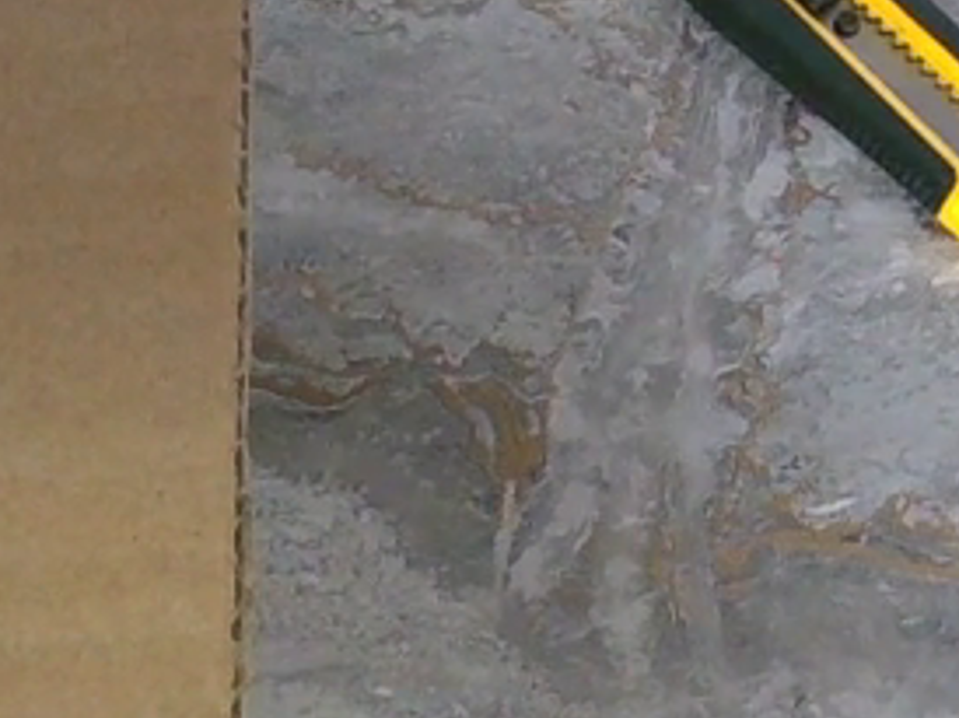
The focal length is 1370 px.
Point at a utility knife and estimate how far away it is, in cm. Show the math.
Position in the image: (845, 40)
Endpoints: (820, 117), (935, 5)
Apparent size = sqrt((935 - 820)^2 + (117 - 5)^2) = 161 px
True size ≈ 3.3 cm
Depth = focal length * true size / apparent size = 1370 * 3.3 / 161 = 28.1 cm
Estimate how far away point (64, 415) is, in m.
0.110
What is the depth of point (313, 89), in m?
0.313
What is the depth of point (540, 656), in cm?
26.4
